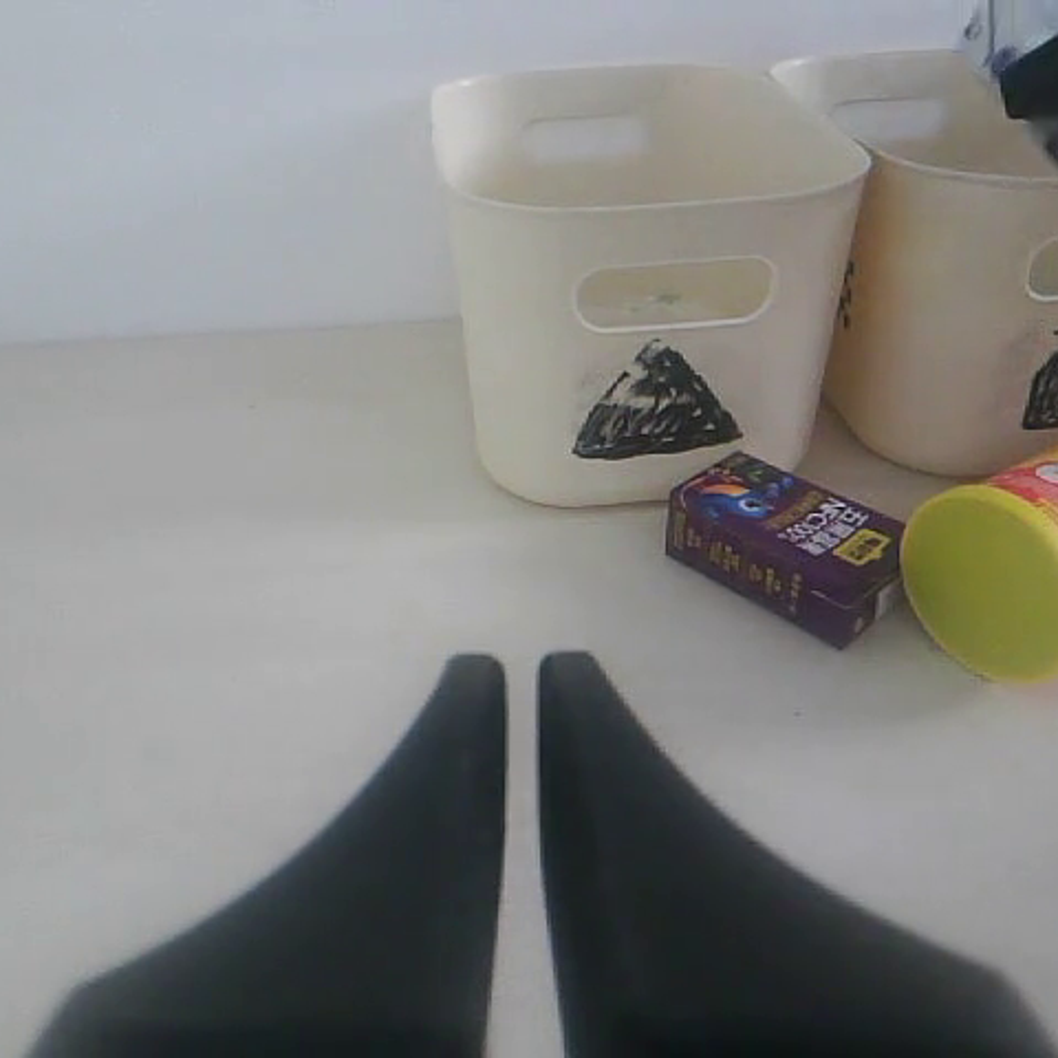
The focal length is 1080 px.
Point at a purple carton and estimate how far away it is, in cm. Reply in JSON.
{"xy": [801, 549], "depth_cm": 39.9}
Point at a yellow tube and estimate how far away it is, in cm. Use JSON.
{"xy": [1026, 563], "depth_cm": 34.3}
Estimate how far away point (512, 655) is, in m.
0.402
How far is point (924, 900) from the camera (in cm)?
30.8
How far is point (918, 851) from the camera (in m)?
0.322
